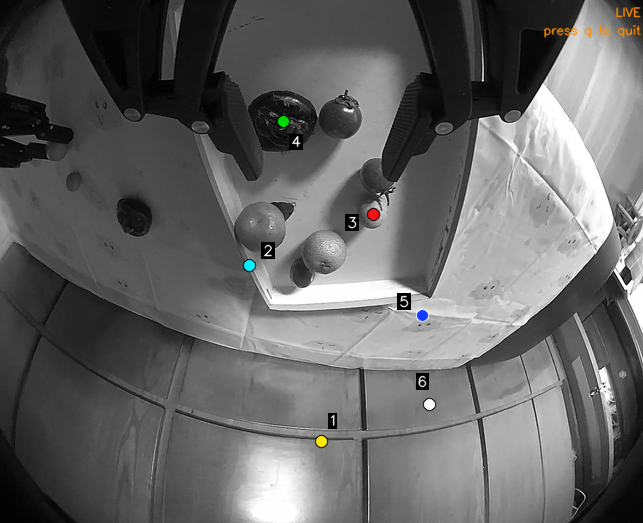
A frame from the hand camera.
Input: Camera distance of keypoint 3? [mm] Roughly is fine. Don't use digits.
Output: One hundred eighty-seven millimetres.
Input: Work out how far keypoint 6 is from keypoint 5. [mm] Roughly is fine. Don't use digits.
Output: Three hundred forty-five millimetres.
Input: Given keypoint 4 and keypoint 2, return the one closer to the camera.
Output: Keypoint 4.
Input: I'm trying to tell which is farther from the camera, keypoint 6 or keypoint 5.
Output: Keypoint 6.
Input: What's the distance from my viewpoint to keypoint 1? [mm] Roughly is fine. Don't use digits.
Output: Three hundred sixty millimetres.
